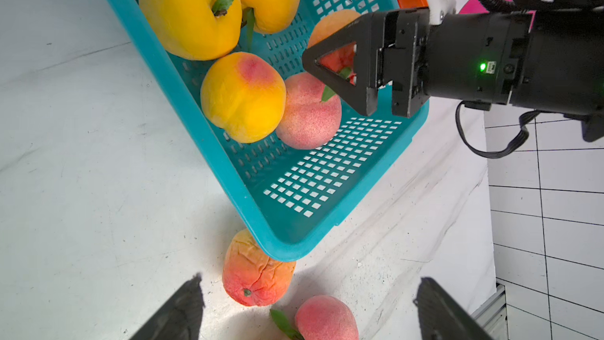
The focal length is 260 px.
Is the round yellow toy peach seen at <243, 94> small enough across to fit a 1 inch opening?
=> no
The round yellow toy peach seen at <243, 94> or the teal perforated plastic basket: which one is nearer the camera?
=> the round yellow toy peach
Please estimate how far the round yellow toy peach seen at <243, 94> lies from the teal perforated plastic basket seen at <293, 192>. [inches]
=> 4.0 inches
